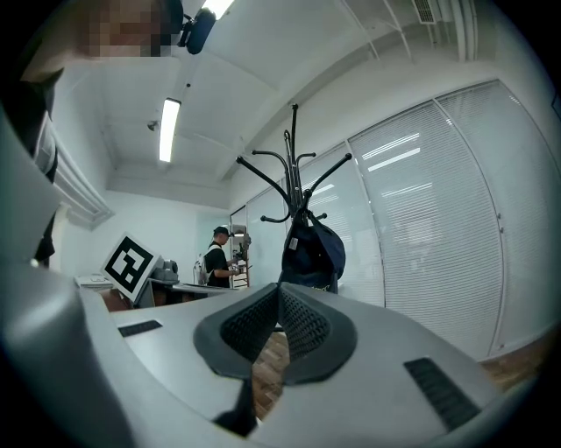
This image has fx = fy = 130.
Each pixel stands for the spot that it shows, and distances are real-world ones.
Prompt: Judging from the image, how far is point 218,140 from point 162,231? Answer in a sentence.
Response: Between point 218,140 and point 162,231, the distance is 6.9 feet.

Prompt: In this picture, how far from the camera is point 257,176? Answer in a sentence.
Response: Looking through the camera, point 257,176 is about 7.7 feet away.

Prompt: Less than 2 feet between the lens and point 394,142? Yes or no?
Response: no

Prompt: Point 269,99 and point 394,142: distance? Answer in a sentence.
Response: Taking depth into account, point 269,99 and point 394,142 are 5.5 feet apart.

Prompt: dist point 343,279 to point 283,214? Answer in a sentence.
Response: The 3D distance between point 343,279 and point 283,214 comes to 3.5 feet.

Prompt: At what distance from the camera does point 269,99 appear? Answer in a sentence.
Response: The z-distance from the camera to point 269,99 is 4.8 feet.

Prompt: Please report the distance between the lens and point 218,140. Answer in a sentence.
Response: The range from the camera to point 218,140 is 6.9 feet.

